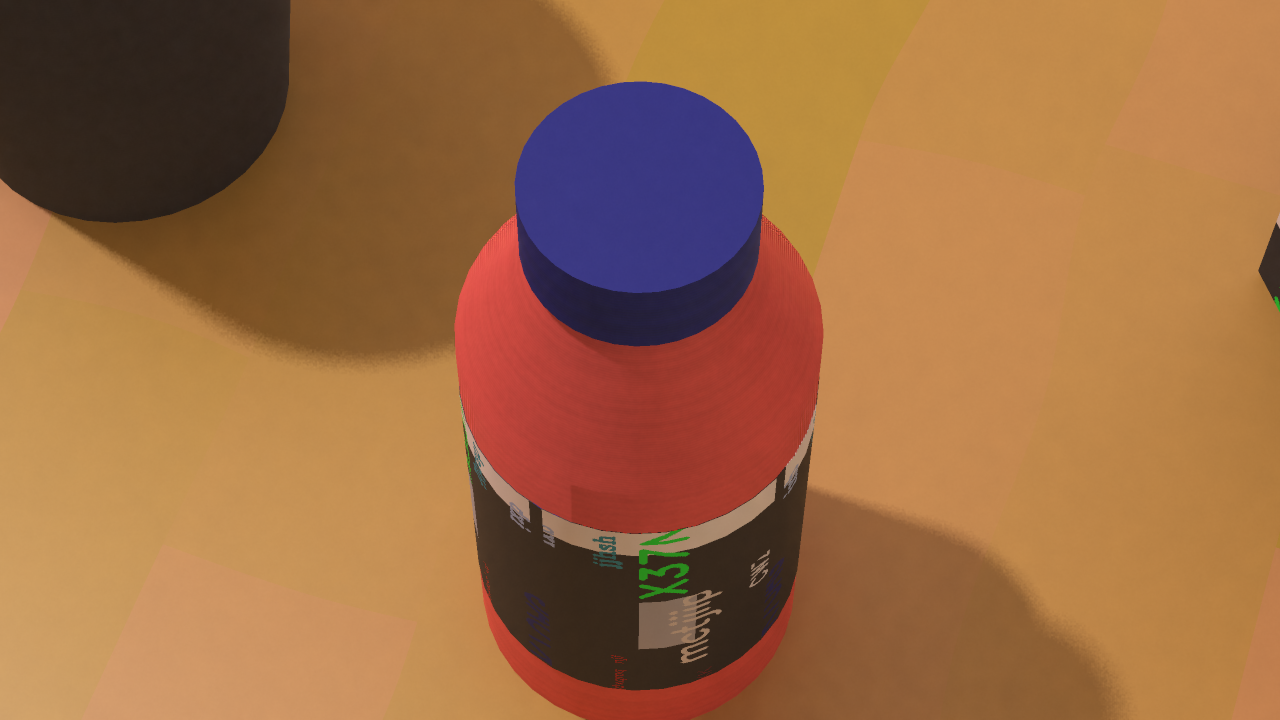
Depth-wise, the surface at (415, 531) or the bottle @ (638, 409): which comes first?

bottle @ (638, 409)

Depth of the surface at (605, 707) from the viewer (inches)? A rough figure will do. Digits only.

17

I need to know which is nearer the camera, the surface at (751, 562) or the surface at (1029, 60).

surface at (751, 562)

distance camera the surface at (149, 124)
Answer in inches. A rough figure will do. Digits only.

18

